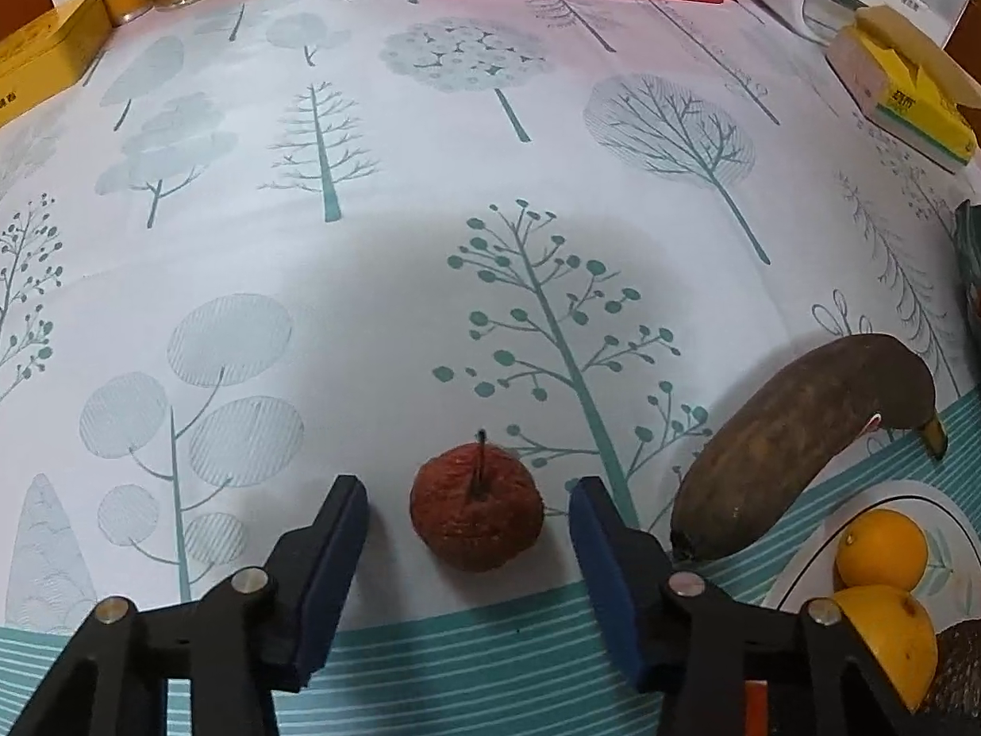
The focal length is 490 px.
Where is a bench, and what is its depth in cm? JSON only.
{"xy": [307, 224], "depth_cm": 16.1}
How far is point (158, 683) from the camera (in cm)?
6.0
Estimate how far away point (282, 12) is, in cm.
23.8
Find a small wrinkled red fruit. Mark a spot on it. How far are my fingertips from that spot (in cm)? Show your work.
Where the fingertips would meet: at (460, 493), depth ≈ 13.1 cm
Small wrinkled red fruit: at (475, 518), depth ≈ 10.0 cm
Ahead = object depth - fingertip depth = 10.0 - 13.1 = -3.1 cm
Right of the fingertips ≈ 0.3 cm
Down from the fingertips ≈ -0.2 cm
Straight-line distance = √(ahead² + right² + down²) = √((-3.1)² + 0.3² + (-0.2)²) = 3.1 cm
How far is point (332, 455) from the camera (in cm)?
12.9
